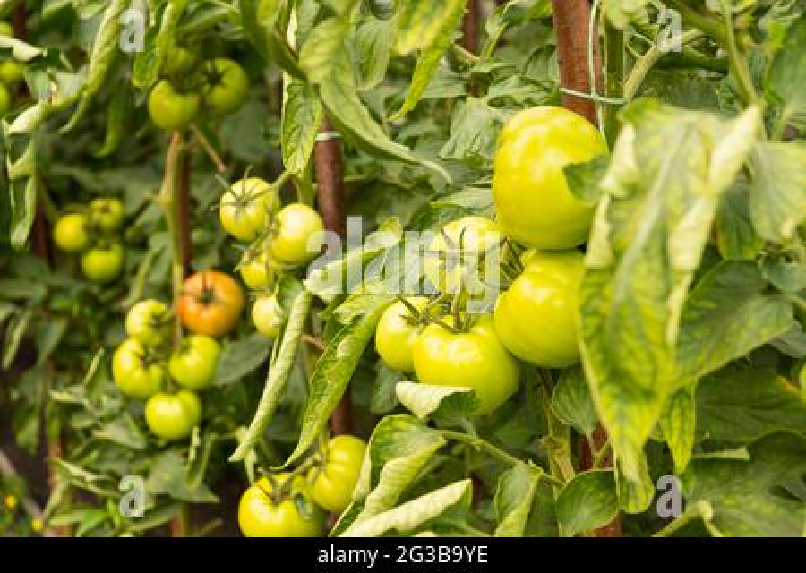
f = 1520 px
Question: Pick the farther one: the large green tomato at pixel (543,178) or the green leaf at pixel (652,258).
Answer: the large green tomato

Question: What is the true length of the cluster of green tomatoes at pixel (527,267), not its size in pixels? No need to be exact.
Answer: 16 cm

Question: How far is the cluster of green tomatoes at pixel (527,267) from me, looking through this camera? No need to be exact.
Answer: 82 cm

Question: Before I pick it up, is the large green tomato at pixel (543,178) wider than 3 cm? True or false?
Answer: true

